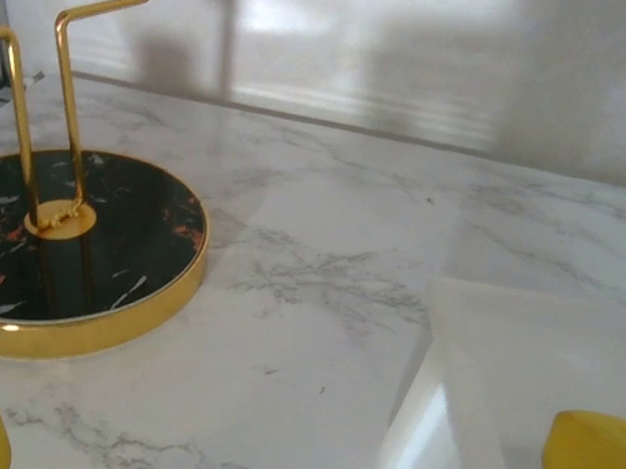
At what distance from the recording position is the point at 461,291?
0.189m

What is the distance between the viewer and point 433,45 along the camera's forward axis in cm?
44.5

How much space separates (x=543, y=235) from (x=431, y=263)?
0.105 meters

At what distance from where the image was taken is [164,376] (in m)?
0.228

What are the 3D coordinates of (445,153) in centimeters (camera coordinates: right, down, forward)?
(11.2, -6.9, 47.2)

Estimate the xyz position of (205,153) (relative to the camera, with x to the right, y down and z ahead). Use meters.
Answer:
(-0.081, -0.060, 0.398)

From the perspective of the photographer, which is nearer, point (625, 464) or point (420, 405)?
point (625, 464)

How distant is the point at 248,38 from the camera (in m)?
0.456

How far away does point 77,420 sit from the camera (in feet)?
0.665

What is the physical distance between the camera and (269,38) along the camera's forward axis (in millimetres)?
455

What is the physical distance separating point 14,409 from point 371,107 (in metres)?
0.374

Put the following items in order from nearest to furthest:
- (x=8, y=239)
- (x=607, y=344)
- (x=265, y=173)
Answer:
(x=607, y=344) → (x=8, y=239) → (x=265, y=173)

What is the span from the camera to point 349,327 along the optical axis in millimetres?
277

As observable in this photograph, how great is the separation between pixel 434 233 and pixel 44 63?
383 mm

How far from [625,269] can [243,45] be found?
0.338 meters

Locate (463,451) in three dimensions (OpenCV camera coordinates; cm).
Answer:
(3.9, 5.6, 13.7)

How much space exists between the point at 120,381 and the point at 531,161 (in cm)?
41.0

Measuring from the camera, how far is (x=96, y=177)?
308mm

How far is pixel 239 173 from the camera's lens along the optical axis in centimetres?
38.3

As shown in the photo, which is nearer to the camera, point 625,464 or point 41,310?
point 625,464

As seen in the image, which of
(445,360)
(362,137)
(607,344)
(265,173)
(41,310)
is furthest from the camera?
(362,137)

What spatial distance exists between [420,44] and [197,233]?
0.877 ft

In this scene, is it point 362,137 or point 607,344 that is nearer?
point 607,344
